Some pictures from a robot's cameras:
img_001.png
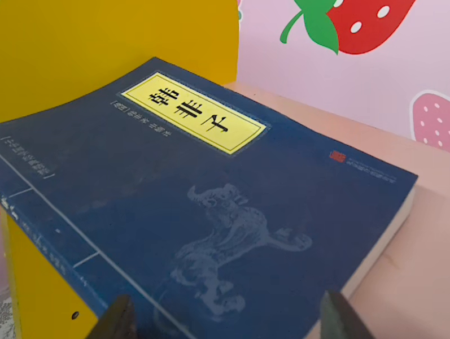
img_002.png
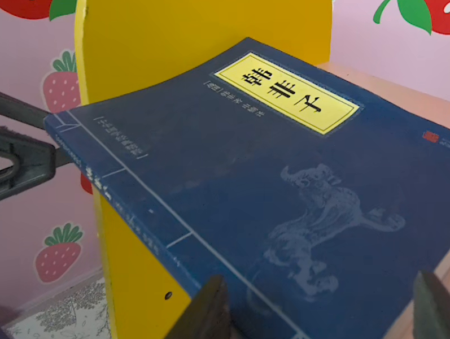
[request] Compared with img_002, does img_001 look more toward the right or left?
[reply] right
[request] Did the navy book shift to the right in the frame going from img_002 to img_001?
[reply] no
